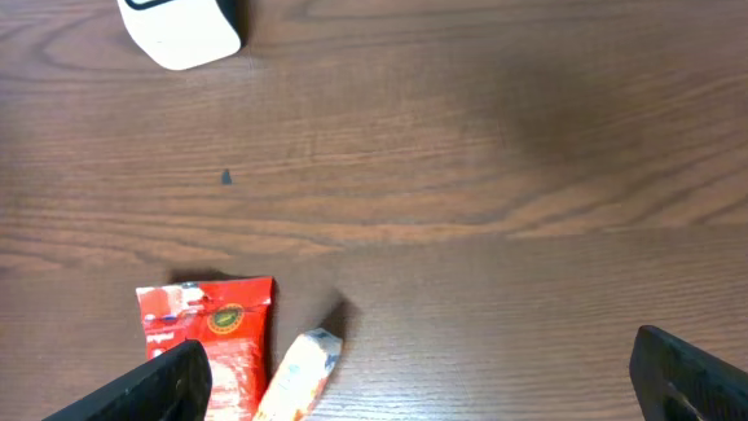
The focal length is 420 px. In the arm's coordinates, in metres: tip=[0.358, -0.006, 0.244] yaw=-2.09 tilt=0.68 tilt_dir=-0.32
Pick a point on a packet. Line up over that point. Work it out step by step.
Packet: at (209, 311)
Going straight down, the gripper lands at: (460, 334)
Error right in the picture ≈ -0.206 m
Error up in the picture ≈ 0.015 m
Picture right, in the arm's axes = (cos(yaw), sin(yaw)) = (cos(-2.09), sin(-2.09)) = (-0.496, -0.868)
Picture up, in the arm's axes = (-sin(yaw), cos(yaw)) = (0.868, -0.496)
Move = error right × picture right + error up × picture up = -0.206 × (-0.496, -0.868) + 0.015 × (0.868, -0.496) = (0.115, 0.171) m
New position = tip + move = (0.358, -0.006) + (0.115, 0.171) = (0.473, 0.165) m
Distance to move = √(0.115² + 0.171²) = 0.206 m
Already lined up (within 0.02 m)? 0.206 ≥ 0.02, so no
